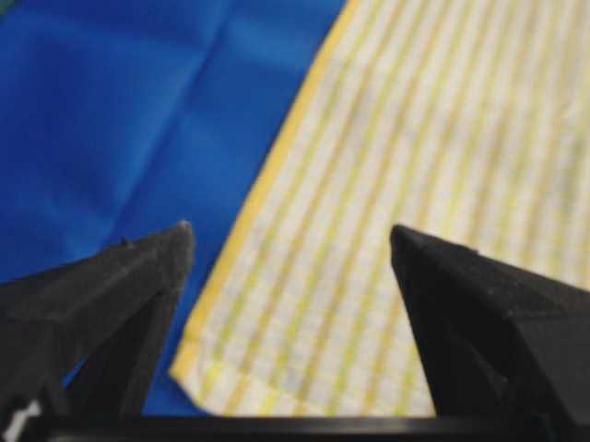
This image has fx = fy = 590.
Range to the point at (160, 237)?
0.144m
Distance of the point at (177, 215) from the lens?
0.285m
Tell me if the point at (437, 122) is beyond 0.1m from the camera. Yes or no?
yes
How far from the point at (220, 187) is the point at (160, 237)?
0.149m
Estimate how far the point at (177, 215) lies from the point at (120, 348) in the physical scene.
0.155m
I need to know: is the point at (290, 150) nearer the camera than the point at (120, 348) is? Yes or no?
no
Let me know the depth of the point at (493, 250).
0.274m
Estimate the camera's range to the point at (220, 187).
0.292m
